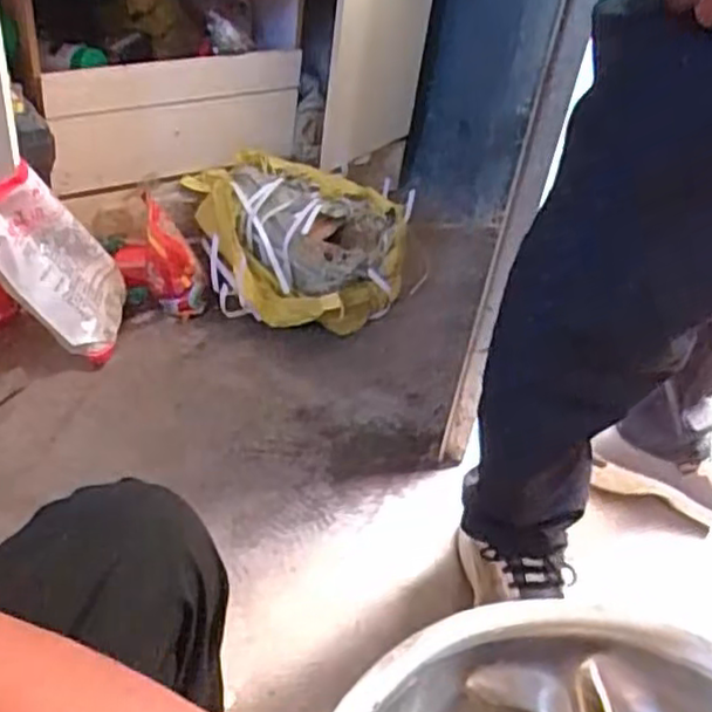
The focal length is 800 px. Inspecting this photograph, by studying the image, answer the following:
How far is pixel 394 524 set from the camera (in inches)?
41.29

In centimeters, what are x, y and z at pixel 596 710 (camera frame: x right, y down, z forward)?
(16.6, 24.6, 57.6)

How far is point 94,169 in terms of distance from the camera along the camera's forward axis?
4.405ft

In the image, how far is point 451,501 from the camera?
1.085 m

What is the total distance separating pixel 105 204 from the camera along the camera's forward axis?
133.1cm

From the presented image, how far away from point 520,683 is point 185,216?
1.053 metres

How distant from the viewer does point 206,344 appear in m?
1.283

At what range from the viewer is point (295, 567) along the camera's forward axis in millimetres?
989

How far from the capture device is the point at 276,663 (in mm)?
947

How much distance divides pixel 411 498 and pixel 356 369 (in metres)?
0.260

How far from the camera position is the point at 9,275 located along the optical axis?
105.4 centimetres

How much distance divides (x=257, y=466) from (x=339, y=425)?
0.460 feet

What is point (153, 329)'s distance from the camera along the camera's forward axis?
1.279m

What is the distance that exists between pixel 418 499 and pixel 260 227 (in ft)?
1.745

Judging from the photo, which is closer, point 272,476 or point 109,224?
point 272,476

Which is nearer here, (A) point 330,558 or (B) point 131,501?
(B) point 131,501

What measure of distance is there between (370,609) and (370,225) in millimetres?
609

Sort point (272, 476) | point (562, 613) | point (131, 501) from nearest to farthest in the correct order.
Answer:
point (131, 501)
point (562, 613)
point (272, 476)

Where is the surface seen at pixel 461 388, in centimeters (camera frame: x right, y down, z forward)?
(14.2, 4.3, 110.2)

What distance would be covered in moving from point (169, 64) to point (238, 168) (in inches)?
8.09

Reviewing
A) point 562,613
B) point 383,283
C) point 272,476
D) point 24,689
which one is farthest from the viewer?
point 383,283

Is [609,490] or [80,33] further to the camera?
[80,33]

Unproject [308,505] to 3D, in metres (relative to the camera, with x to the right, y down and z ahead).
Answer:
(-0.064, 0.198, 1.065)
